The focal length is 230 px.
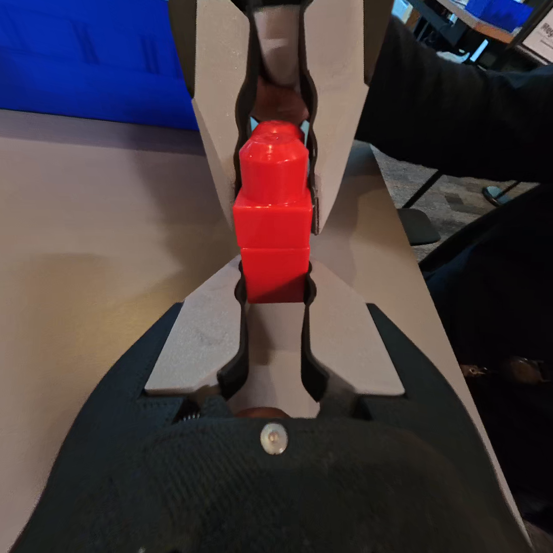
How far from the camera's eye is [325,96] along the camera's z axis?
0.325ft

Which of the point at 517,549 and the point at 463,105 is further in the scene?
the point at 463,105

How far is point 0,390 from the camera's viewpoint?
124mm

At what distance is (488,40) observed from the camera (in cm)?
149.1

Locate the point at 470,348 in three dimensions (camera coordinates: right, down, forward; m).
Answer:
(0.243, 0.091, 0.291)

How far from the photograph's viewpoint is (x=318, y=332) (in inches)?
3.16

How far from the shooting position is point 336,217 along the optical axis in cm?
25.0

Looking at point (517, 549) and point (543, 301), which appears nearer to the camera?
point (517, 549)

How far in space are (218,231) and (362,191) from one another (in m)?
0.184

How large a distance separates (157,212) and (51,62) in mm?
141

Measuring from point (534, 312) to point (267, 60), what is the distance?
346 millimetres

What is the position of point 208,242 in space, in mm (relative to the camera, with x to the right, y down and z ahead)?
(-58, -30, 199)

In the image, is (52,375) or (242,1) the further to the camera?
(52,375)

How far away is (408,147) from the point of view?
0.941 feet

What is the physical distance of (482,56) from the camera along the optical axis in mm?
1768

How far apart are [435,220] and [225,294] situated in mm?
1860

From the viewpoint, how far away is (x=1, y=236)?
162mm

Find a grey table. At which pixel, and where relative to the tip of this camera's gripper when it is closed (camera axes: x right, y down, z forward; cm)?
(90, 239), offset (-14.1, -1.4, 2.3)
